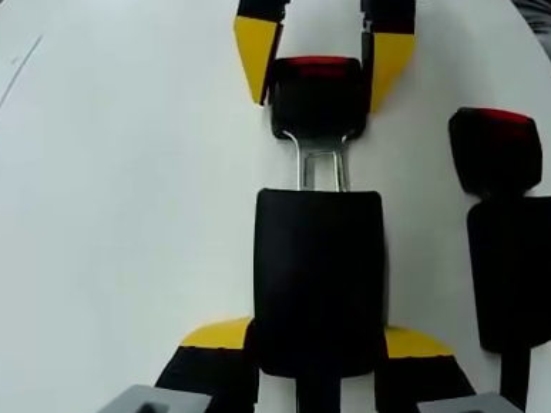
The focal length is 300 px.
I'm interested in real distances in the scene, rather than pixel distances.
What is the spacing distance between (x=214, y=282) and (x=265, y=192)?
55mm

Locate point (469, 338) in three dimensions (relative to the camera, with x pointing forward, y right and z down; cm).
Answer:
(12.0, 9.5, 7.1)

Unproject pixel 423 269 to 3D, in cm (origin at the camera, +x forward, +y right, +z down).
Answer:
(13.4, 7.2, 3.3)

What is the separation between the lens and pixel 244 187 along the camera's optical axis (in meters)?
0.155

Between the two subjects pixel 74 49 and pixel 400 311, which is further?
pixel 74 49

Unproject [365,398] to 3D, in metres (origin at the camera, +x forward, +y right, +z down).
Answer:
(0.118, 0.039, 0.092)

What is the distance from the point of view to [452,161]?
5.88 inches

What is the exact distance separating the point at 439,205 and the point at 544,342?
9.9cm

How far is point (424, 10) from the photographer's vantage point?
7.53 inches

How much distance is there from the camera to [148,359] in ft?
0.434

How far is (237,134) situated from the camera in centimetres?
16.5

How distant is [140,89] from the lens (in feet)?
0.607

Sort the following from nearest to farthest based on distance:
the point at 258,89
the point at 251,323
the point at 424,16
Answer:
the point at 251,323 < the point at 258,89 < the point at 424,16

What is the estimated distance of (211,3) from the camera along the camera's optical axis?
0.211 m

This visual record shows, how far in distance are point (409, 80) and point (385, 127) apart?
44mm

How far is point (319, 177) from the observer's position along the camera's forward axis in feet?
0.502

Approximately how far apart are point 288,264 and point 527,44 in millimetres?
290

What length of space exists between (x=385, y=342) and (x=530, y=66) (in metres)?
0.255

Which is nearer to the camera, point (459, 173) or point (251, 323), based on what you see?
point (251, 323)

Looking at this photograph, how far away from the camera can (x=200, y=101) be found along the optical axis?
0.175 meters

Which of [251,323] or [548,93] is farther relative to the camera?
[548,93]

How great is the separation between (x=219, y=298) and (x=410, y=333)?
87 millimetres

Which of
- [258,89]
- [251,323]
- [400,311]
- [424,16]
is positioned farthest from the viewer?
[424,16]
